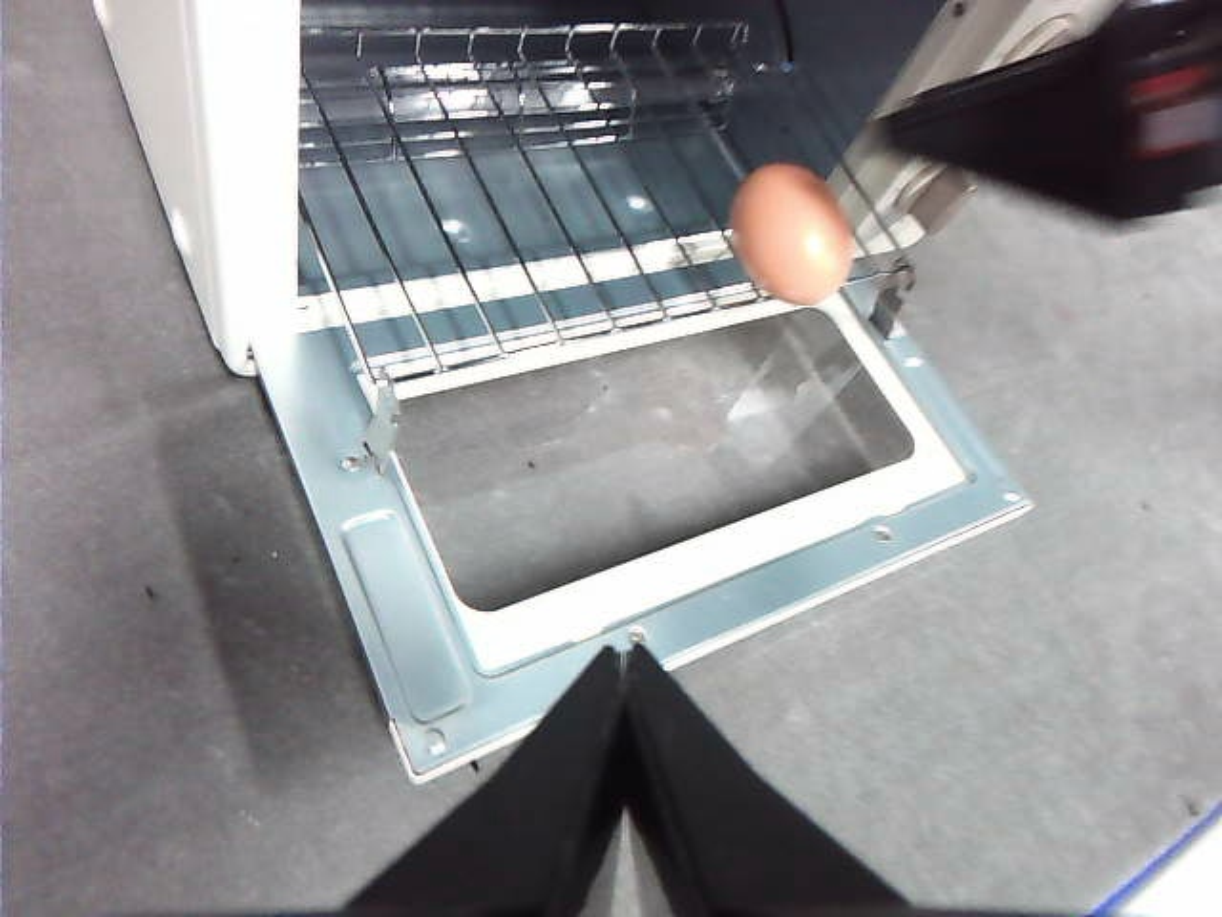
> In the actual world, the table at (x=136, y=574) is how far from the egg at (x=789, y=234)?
256 millimeters
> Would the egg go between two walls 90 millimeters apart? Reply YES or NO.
YES
